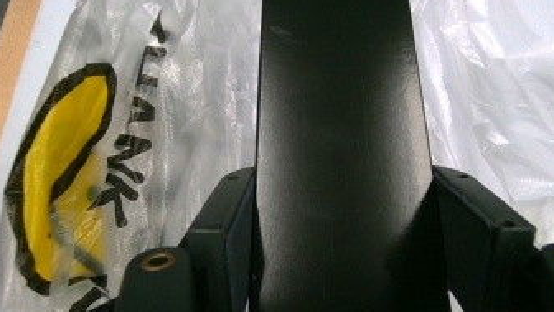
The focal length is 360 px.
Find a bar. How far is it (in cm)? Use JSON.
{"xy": [337, 136], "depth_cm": 8.9}
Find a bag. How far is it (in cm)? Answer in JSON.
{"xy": [492, 94], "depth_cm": 23.4}
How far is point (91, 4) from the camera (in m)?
0.178
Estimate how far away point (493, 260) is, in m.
0.067
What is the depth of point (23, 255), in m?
0.138
